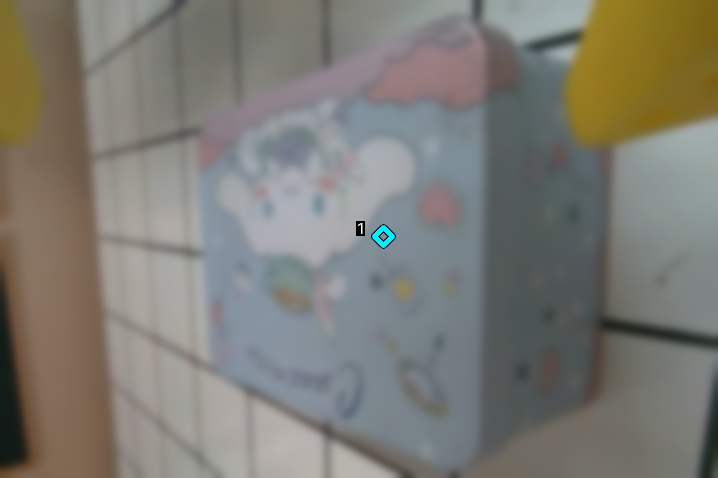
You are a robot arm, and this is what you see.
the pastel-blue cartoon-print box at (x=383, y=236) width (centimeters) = 13
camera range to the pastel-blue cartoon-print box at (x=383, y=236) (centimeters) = 17
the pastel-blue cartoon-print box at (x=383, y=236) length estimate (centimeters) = 18
